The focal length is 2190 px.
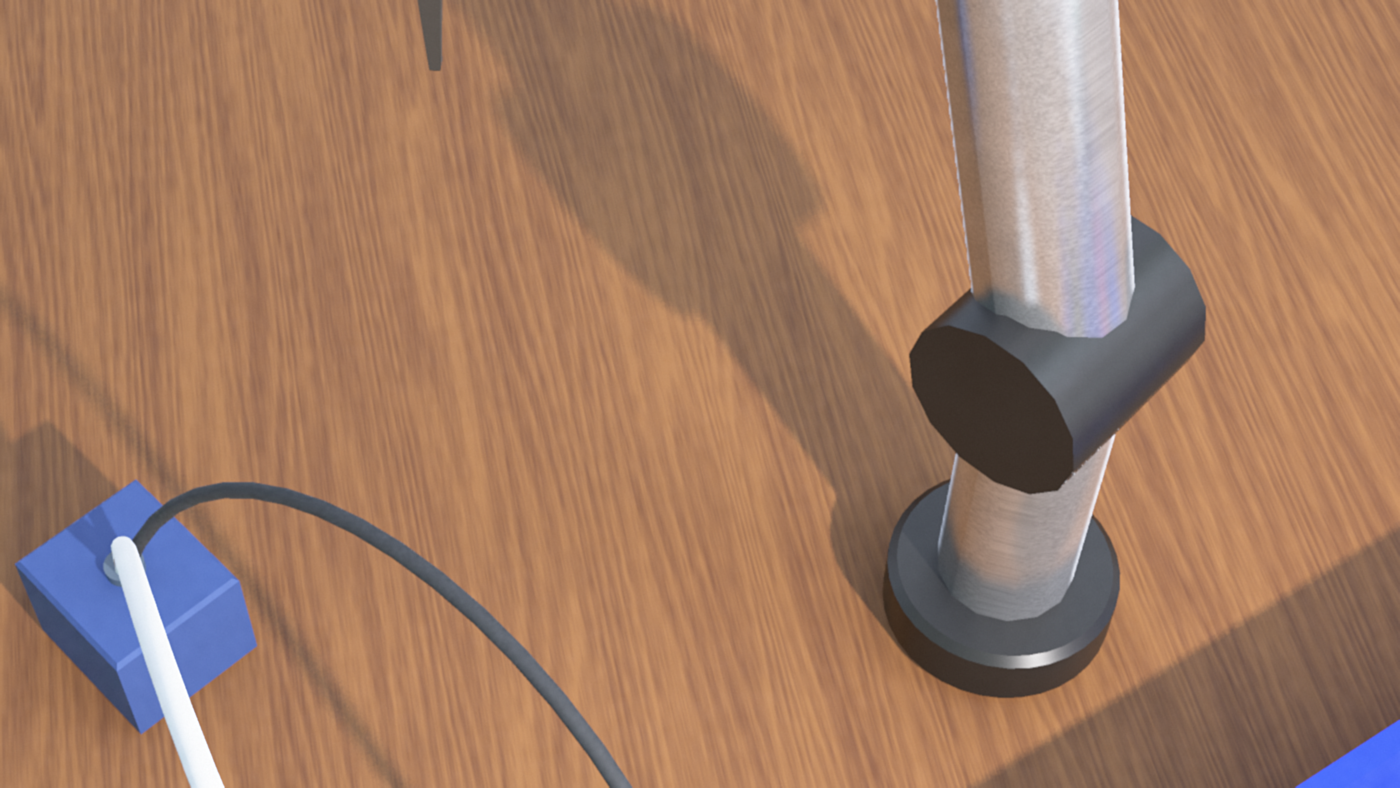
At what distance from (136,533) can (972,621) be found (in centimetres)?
37.6

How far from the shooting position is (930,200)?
1184 millimetres

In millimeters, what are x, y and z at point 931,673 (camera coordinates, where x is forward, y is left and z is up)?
(1002, -106, -128)

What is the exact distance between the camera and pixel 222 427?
1.084 meters

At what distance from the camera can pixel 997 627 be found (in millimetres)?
983

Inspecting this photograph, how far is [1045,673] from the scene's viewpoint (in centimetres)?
98.3

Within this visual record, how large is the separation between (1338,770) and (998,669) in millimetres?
154

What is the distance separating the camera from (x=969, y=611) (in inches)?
38.89

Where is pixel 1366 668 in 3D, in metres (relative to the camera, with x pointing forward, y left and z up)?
(1.015, -0.309, -0.127)

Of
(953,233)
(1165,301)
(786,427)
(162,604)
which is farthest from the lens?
(953,233)

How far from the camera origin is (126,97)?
121.8 cm

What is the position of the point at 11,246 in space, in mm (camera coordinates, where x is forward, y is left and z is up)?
(1151, 362, 78)

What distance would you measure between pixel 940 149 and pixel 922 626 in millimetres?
328

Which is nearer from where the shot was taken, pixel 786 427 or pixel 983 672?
pixel 983 672

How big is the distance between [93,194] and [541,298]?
252 mm

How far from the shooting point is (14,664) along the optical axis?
3.284ft

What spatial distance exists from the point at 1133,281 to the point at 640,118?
1.428 feet

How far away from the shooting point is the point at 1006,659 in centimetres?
97.5

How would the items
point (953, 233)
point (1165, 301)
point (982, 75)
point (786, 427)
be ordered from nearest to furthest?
point (982, 75) → point (1165, 301) → point (786, 427) → point (953, 233)

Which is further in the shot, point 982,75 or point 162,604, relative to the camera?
point 162,604

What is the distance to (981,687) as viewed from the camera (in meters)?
0.992

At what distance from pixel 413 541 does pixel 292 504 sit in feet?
0.764

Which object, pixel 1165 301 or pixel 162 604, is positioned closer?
pixel 1165 301
